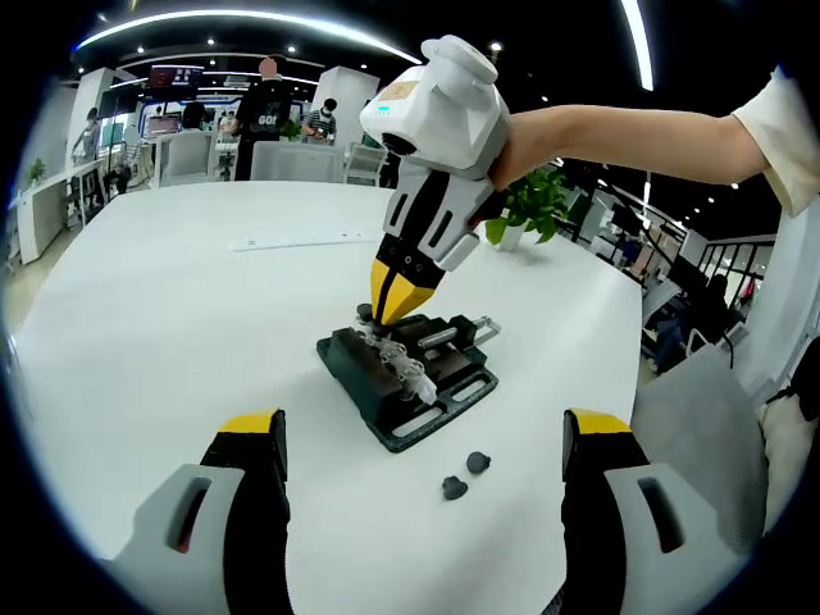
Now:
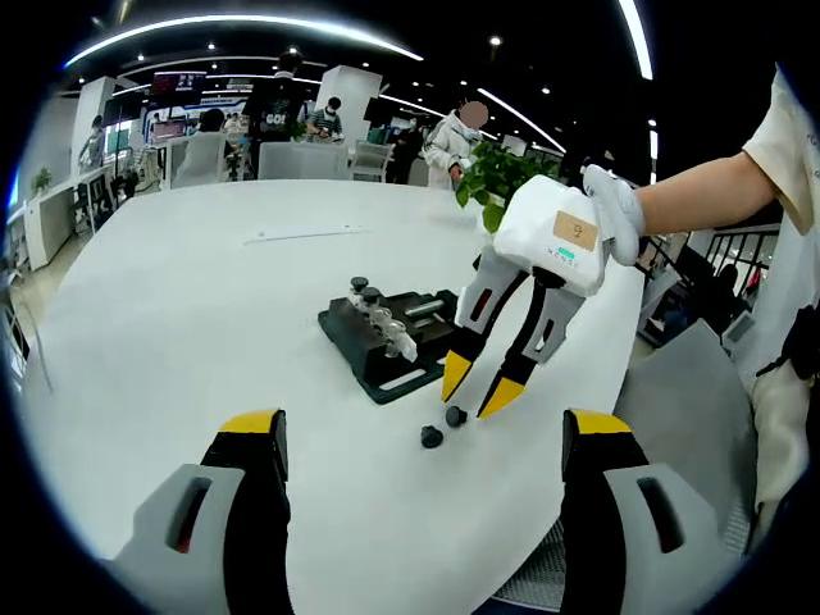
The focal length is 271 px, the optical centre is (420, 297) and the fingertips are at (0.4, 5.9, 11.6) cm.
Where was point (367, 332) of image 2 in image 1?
[378, 371]
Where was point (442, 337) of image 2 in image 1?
[459, 371]
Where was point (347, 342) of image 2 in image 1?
[354, 381]
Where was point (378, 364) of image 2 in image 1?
[392, 408]
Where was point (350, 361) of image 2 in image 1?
[358, 403]
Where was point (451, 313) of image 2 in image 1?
[466, 341]
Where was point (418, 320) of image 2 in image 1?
[430, 350]
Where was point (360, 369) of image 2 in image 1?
[371, 414]
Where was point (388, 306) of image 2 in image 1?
[402, 340]
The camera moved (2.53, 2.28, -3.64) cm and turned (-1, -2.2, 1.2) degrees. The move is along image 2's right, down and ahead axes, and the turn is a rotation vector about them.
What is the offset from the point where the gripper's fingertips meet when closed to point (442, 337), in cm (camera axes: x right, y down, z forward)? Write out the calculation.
In image 1: (459, 371)
Lens distortion: small
Without the rotation = (459, 371) rotated by (1, 2.2, -1.2) degrees = (471, 365)
Disparity in x = 471 - 442 = 29 px
Pixels from centre = 471 - 420 = 51 px
Depth = (focal length * move right - pixels from centre * move ahead) / disparity = (271 * 2.53 - 51 * (-3.64)) / 29 = (685.63 - (-185.64)) / 29 = 871.27 / 29 = 30.0 cm
Right of the camera = (x - centre x) * depth / focal length = (442 - 420) * 30.0 / 271 = 2.4 cm
Down from the camera = (y - centre y) * depth / focal length = (337 - 297) * 30.0 / 271 = 4.4 cm
From the fingertips = (right, down, depth) - fingertips = (2.4, 4.4, 30.0) - (0.4, 5.9, 11.6) = (2.0, -1.5, 18.4) cm
Between the fingers? no
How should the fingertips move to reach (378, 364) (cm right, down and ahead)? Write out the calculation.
In image 1: (392, 408)
Lens distortion: too large to triangulate
Depth ~ 23.6 cm
Right of the camera ~ -3.8 cm
Down from the camera ~ 6.0 cm
From the fingertips = (right, down, depth) - fingertips = (-3.8, 6.0, 23.6) - (0.4, 5.9, 11.6) = (-4.2, 0.1, 12.0) cm
Between the fingers? no
